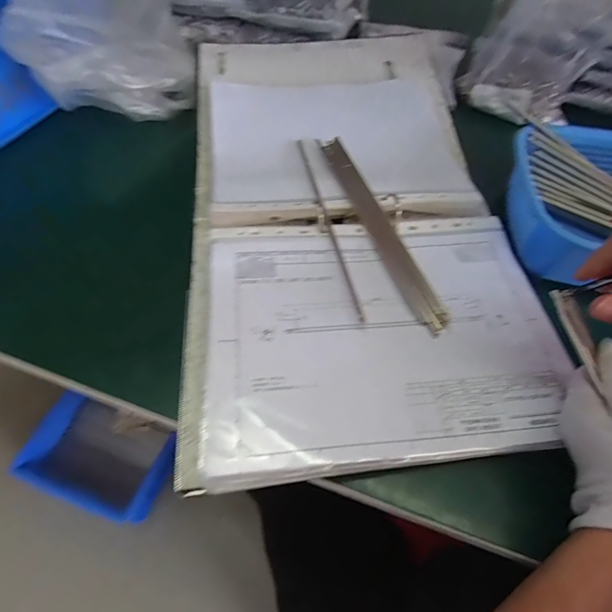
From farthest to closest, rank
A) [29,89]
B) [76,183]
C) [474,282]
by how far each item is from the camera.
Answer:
[76,183]
[29,89]
[474,282]

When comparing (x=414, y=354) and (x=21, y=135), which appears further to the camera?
(x=21, y=135)

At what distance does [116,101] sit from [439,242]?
0.441 meters

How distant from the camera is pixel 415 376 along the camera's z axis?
1.013 feet

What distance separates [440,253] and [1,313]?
0.525 meters

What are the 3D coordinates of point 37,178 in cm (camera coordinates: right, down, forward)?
(-34.8, -16.4, 49.5)

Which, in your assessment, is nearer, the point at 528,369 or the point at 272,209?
the point at 528,369

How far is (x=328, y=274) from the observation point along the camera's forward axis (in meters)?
0.361

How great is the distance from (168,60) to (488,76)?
1.627 ft

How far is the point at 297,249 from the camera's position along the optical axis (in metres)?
0.375

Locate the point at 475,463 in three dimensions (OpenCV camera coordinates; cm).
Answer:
(12.9, 12.0, 29.1)

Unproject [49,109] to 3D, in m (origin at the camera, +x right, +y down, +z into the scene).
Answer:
(-0.308, -0.237, 0.460)

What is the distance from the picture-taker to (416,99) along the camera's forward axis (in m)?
0.518

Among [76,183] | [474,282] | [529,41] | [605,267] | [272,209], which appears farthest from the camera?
[529,41]

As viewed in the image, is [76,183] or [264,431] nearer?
[264,431]

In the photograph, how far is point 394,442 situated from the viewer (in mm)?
279

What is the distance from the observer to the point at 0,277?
47.3 cm

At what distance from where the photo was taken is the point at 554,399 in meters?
0.302

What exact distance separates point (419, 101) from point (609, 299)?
0.389 metres

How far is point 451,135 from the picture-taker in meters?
0.514

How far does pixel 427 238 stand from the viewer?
0.393 metres

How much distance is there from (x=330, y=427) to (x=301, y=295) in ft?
0.399

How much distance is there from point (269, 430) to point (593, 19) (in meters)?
0.685
